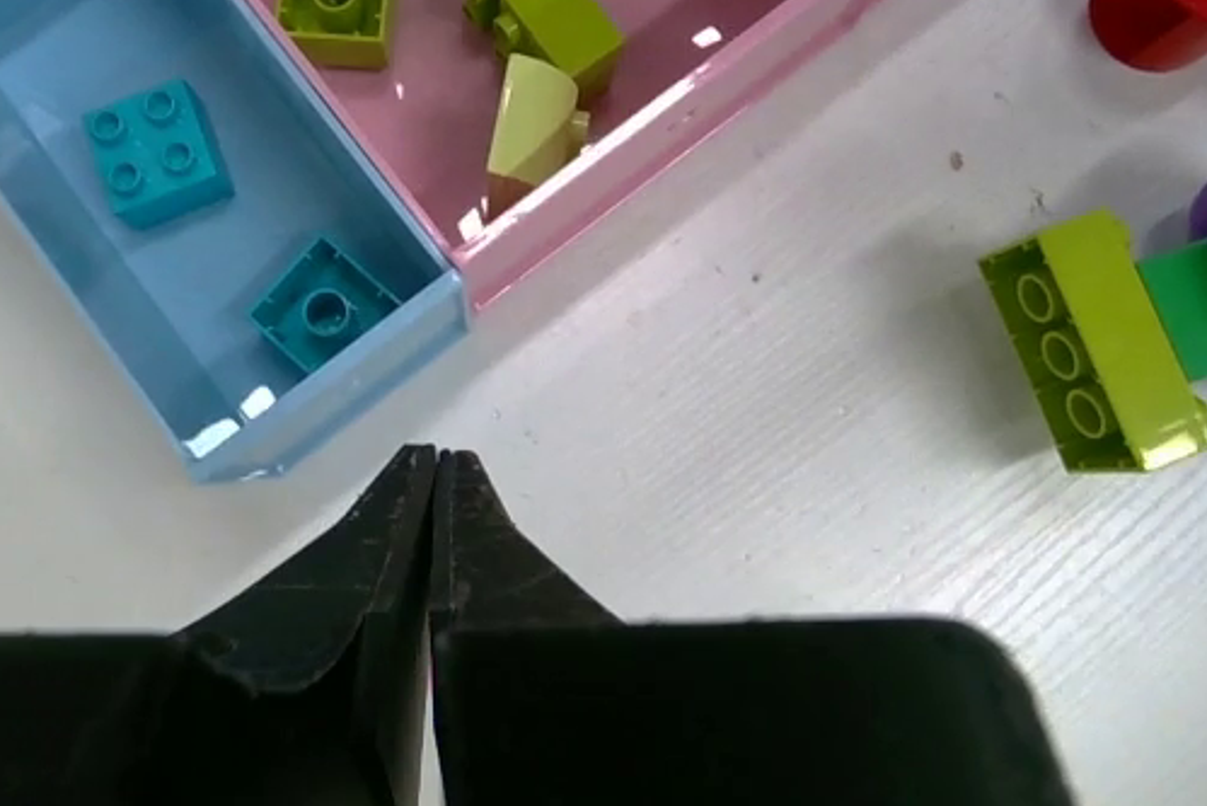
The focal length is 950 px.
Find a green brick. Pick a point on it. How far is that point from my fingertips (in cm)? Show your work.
Where the fingertips would meet: pixel (431, 468), depth ≈ 14.9 cm
Green brick: pixel (1104, 373), depth ≈ 22.8 cm
Ahead = object depth − fingertip depth = 22.8 − 14.9 = 7.9 cm
Right of the fingertips ≈ 16.1 cm
Down from the fingertips ≈ -1.4 cm
Distance = √(ahead² + right² + down²) = √(7.9² + 16.1² + (-1.4)²) = 18.0 cm
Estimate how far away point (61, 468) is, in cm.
27.9
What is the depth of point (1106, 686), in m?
0.263
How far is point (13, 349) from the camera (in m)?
0.284
